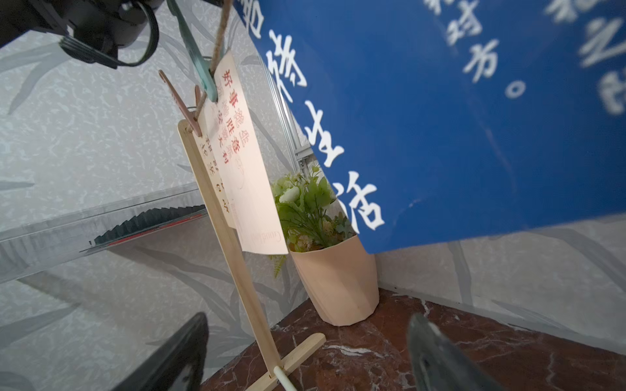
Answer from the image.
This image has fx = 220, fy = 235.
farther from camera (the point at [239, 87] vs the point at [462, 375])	The point at [239, 87]
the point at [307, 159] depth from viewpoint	68.6 centimetres
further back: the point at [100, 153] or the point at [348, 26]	The point at [100, 153]
